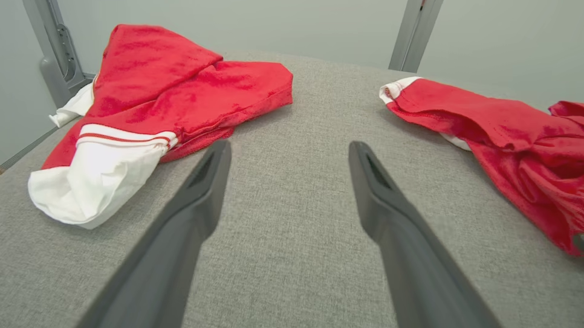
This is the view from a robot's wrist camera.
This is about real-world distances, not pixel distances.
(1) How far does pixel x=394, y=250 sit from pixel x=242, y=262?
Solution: 0.142 meters
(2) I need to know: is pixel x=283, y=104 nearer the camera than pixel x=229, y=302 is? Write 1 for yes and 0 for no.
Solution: 0
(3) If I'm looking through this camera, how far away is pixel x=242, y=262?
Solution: 0.197 meters
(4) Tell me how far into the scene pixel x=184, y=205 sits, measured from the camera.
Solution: 0.077 meters
